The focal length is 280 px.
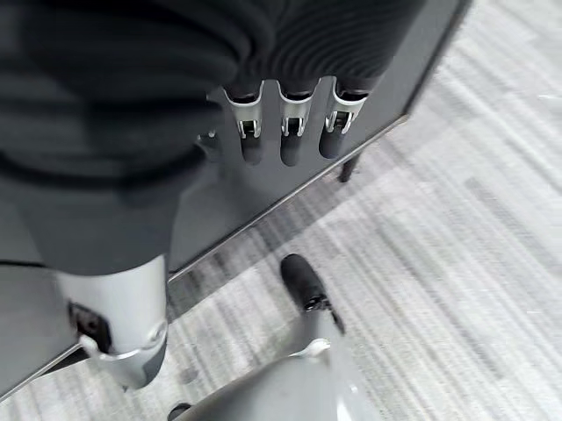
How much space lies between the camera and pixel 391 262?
56.7cm

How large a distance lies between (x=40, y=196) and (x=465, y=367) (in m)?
0.66

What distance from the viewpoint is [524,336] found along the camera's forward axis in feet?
1.62

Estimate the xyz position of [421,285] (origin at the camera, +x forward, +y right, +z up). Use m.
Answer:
(0.546, 0.304, -0.120)

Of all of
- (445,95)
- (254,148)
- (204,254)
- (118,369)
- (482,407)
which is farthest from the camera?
(445,95)

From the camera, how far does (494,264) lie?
1.750 ft

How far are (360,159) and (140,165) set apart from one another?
0.64 metres

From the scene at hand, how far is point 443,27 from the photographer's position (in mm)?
259

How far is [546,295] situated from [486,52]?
1.866ft

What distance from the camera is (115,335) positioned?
8.9 centimetres

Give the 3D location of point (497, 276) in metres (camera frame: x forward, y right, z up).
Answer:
(0.527, 0.440, -0.099)

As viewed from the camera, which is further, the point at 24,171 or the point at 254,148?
the point at 254,148

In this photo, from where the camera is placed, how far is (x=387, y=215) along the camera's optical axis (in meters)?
0.59

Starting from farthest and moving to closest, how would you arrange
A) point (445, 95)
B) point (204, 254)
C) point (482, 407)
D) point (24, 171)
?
point (445, 95) > point (482, 407) > point (204, 254) > point (24, 171)

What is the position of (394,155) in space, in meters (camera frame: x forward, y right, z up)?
(0.625, 0.288, 0.157)

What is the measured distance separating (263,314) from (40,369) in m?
0.36

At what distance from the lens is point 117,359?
10.3 centimetres

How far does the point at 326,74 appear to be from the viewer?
0.258 ft

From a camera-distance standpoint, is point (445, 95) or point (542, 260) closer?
point (542, 260)

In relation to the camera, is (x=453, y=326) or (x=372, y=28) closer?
(x=372, y=28)

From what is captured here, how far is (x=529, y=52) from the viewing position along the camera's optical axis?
0.64 m

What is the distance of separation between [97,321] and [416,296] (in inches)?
23.03

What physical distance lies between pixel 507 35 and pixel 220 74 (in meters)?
0.95
